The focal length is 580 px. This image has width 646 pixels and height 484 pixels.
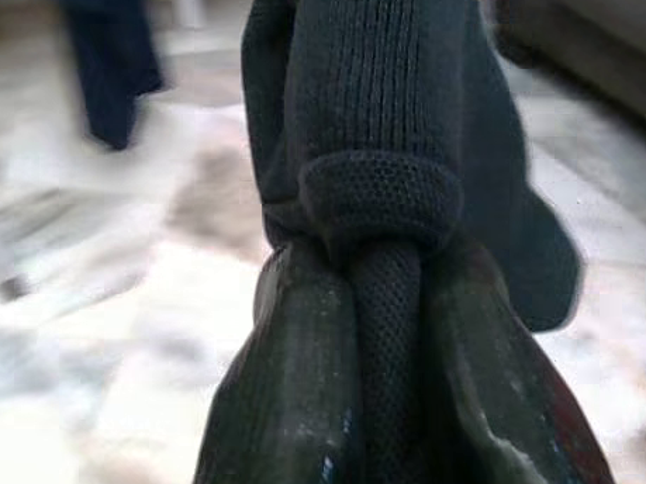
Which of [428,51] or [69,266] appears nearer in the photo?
[428,51]

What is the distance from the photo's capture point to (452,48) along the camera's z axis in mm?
84

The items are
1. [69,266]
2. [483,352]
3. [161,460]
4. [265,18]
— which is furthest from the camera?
[69,266]

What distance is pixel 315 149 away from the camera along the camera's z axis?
0.257 feet

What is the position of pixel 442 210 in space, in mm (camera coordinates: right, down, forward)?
(16, -4, 75)

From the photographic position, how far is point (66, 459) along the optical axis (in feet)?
2.510

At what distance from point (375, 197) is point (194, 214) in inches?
40.17

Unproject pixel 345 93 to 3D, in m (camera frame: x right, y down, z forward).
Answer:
(0.003, -0.021, 0.078)

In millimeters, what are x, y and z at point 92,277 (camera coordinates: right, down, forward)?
(-384, 59, 956)

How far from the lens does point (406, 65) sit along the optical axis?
7.9 centimetres

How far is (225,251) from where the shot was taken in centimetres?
100.2

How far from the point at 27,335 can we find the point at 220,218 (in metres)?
0.367

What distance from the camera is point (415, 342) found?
0.070 meters

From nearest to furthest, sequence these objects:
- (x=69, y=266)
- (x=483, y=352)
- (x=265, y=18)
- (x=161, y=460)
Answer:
(x=483, y=352) → (x=265, y=18) → (x=161, y=460) → (x=69, y=266)

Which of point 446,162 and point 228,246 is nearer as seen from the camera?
point 446,162

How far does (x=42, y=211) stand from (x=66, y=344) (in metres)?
0.308

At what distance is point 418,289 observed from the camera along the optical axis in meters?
0.072

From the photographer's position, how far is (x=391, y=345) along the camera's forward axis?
6.9cm

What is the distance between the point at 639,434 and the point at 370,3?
0.917 metres

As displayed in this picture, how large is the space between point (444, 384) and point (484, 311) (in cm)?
1.0

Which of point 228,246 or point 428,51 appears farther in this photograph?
point 228,246

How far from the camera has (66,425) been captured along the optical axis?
2.605ft

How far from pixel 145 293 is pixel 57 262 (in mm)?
174
